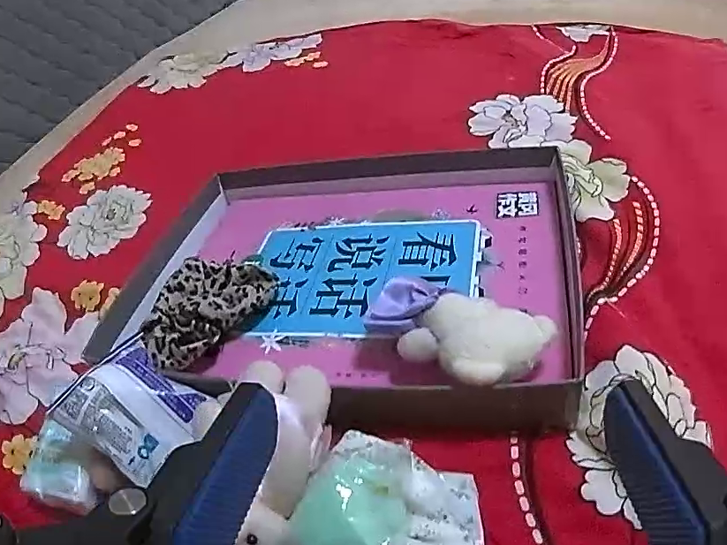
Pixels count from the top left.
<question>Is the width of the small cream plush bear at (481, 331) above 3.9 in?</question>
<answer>No</answer>
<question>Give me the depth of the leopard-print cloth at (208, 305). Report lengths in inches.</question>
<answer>Roughly 12.3 in from the viewpoint.</answer>
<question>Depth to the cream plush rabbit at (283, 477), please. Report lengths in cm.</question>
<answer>Depth: 20.2 cm.</answer>
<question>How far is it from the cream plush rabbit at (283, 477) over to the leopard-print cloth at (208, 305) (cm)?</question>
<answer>approx 14.9 cm</answer>
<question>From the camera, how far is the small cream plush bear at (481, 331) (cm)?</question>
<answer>It's about 25.4 cm away.</answer>
